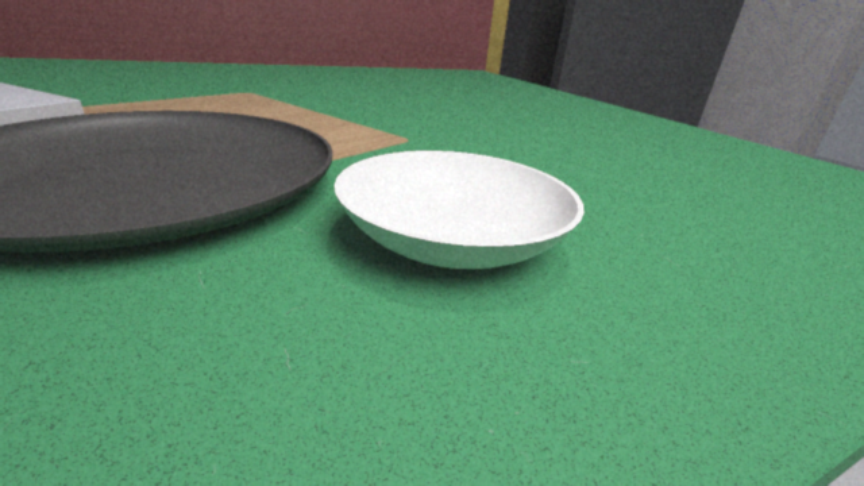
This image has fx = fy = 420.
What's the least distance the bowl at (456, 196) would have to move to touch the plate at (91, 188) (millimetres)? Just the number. 26
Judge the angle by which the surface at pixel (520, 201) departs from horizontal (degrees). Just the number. 42
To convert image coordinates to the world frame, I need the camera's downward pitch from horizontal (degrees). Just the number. 28
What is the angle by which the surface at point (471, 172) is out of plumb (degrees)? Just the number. 35
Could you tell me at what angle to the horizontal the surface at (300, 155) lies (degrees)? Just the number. 24
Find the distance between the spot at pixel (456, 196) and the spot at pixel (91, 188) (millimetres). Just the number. 268
